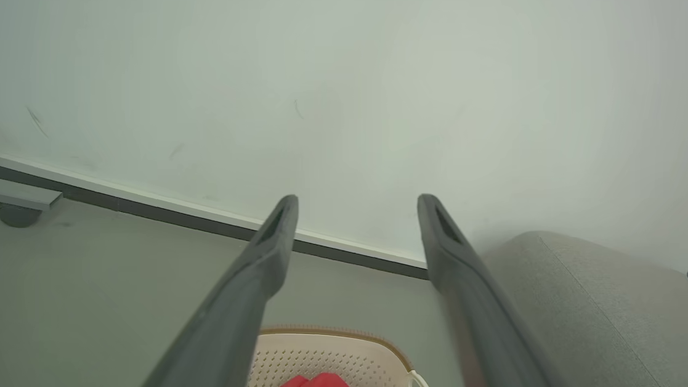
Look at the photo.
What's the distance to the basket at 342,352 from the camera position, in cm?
I'd say 48.4 cm.
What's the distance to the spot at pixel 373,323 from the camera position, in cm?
I'd say 66.8 cm.
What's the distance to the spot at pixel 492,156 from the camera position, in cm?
I'd say 65.8 cm.
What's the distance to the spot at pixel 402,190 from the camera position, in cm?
I'd say 68.9 cm.
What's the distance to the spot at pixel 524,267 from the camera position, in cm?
I'd say 61.4 cm.
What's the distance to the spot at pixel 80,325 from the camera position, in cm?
I'd say 45.5 cm.
